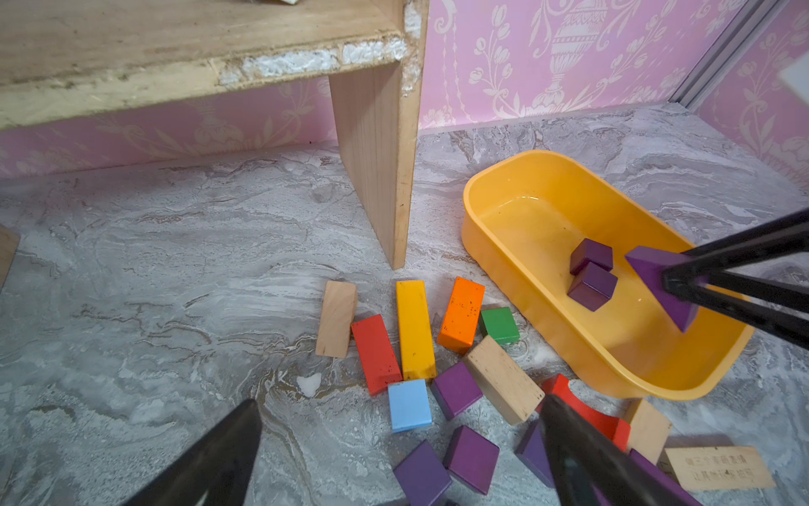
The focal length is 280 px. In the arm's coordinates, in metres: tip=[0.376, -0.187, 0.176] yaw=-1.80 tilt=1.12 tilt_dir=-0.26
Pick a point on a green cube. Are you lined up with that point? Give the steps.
Green cube: at (498, 318)
Going straight down, the gripper lands at: (387, 449)
Error right in the picture ≈ 0.104 m
Error up in the picture ≈ 0.098 m
Picture right, in the arm's axes = (cos(yaw), sin(yaw)) = (cos(-1.80), sin(-1.80)) = (-0.227, -0.974)
Picture up, in the arm's axes = (-sin(yaw), cos(yaw)) = (0.974, -0.227)
Move = error right × picture right + error up × picture up = 0.104 × (-0.227, -0.974) + 0.098 × (0.974, -0.227) = (0.072, -0.124) m
Goal = tip + move = (0.376, -0.187) + (0.072, -0.124) = (0.448, -0.311) m
Length of the move = √(0.072² + (-0.124)²) = 0.143 m
Lined up (within 0.02 m)? 0.143 ≥ 0.02, so no
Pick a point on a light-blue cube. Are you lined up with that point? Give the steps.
Light-blue cube: at (411, 415)
Going straight down, the gripper lands at: (387, 449)
Error right in the picture ≈ 0.017 m
Error up in the picture ≈ 0.018 m
Picture right, in the arm's axes = (cos(yaw), sin(yaw)) = (cos(-1.80), sin(-1.80)) = (-0.227, -0.974)
Picture up, in the arm's axes = (-sin(yaw), cos(yaw)) = (0.974, -0.227)
Move = error right × picture right + error up × picture up = 0.017 × (-0.227, -0.974) + 0.018 × (0.974, -0.227) = (0.014, -0.021) m
Goal = tip + move = (0.376, -0.187) + (0.014, -0.021) = (0.390, -0.208) m
Length of the move = √(0.014² + (-0.021)²) = 0.025 m
Lined up (within 0.02 m)? 0.025 ≥ 0.02, so no
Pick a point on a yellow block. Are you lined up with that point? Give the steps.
Yellow block: at (411, 296)
Going straight down, the gripper lands at: (387, 449)
Error right in the picture ≈ 0.021 m
Error up in the picture ≈ 0.119 m
Picture right, in the arm's axes = (cos(yaw), sin(yaw)) = (cos(-1.80), sin(-1.80)) = (-0.227, -0.974)
Picture up, in the arm's axes = (-sin(yaw), cos(yaw)) = (0.974, -0.227)
Move = error right × picture right + error up × picture up = 0.021 × (-0.227, -0.974) + 0.119 × (0.974, -0.227) = (0.111, -0.047) m
Goal = tip + move = (0.376, -0.187) + (0.111, -0.047) = (0.487, -0.234) m
Length of the move = √(0.111² + (-0.047)²) = 0.121 m
Lined up (within 0.02 m)? 0.121 ≥ 0.02, so no
